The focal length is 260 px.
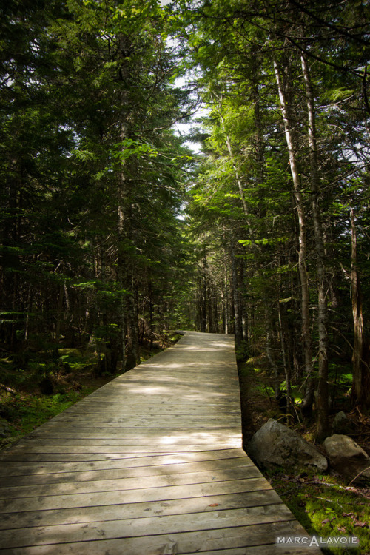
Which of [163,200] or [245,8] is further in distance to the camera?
[163,200]

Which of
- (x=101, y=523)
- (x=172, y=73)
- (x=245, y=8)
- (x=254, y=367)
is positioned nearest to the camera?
(x=101, y=523)

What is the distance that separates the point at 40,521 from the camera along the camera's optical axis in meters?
2.43

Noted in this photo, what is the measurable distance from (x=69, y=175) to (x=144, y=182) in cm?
402

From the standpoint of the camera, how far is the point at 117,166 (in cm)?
951

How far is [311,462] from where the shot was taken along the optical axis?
448 cm

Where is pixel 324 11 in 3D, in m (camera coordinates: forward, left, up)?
(3.12, -1.69, 3.22)

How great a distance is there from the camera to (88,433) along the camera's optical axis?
417cm

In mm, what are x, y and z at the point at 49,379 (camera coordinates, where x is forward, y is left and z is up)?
(8883, 4658, -3535)

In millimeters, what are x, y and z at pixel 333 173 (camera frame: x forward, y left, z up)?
(6117, -3524, 2470)

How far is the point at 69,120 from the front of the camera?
1047 cm

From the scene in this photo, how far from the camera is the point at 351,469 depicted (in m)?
4.33

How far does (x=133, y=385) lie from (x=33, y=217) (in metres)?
7.78

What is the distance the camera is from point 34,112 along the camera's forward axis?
10.0 metres

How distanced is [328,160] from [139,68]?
29.1 feet

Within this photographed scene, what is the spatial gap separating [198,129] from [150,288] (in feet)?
44.8

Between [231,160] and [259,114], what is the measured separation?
2.20 metres

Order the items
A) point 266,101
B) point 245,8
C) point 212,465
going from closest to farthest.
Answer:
point 212,465 < point 245,8 < point 266,101

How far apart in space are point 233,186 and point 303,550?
465 inches

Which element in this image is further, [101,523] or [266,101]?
[266,101]

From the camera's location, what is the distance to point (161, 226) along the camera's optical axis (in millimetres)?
12570

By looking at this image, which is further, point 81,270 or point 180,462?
point 81,270

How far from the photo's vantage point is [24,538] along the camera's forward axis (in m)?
2.25
